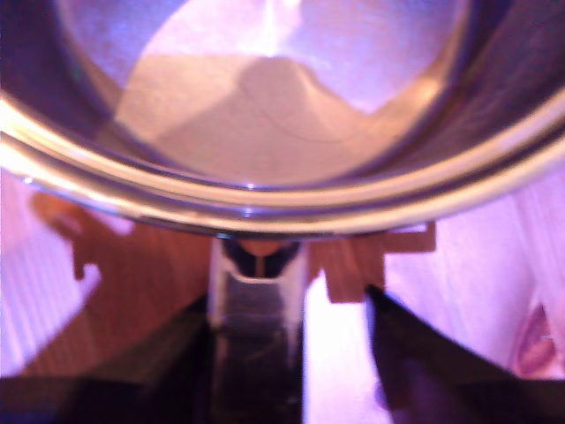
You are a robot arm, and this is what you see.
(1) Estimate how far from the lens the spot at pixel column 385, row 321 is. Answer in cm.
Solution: 10.8
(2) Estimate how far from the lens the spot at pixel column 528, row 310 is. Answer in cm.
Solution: 22.1
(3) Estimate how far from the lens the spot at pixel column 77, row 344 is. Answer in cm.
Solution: 19.9
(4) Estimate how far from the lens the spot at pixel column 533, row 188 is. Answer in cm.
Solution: 22.1
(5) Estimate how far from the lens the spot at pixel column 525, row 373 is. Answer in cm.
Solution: 22.1
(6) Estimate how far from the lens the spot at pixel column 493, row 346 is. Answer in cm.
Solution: 22.0
